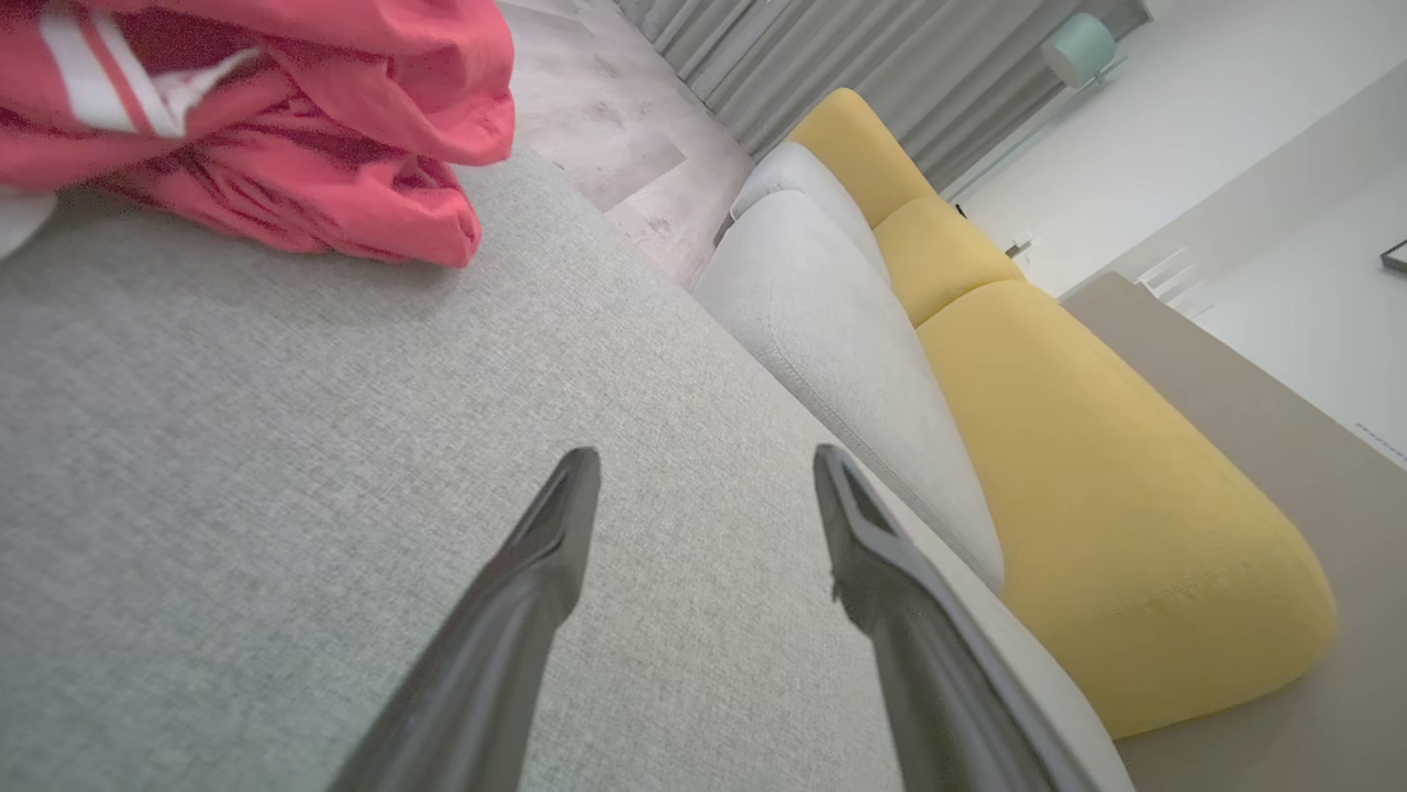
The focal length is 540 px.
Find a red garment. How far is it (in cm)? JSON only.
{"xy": [305, 155], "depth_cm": 15.9}
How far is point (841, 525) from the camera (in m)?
0.088
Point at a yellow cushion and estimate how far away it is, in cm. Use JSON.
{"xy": [1165, 590], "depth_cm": 68.3}
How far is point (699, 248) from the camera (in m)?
1.682
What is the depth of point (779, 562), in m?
0.270
